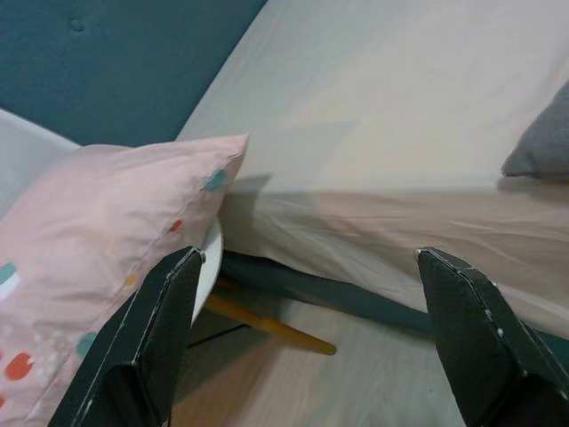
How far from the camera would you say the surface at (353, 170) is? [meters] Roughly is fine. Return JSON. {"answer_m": 0.47}
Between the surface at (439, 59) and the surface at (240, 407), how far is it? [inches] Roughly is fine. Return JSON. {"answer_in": 32}
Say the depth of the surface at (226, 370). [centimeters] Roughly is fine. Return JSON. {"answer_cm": 94}
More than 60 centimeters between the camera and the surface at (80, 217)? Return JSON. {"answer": false}
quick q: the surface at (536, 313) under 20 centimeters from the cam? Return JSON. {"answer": false}
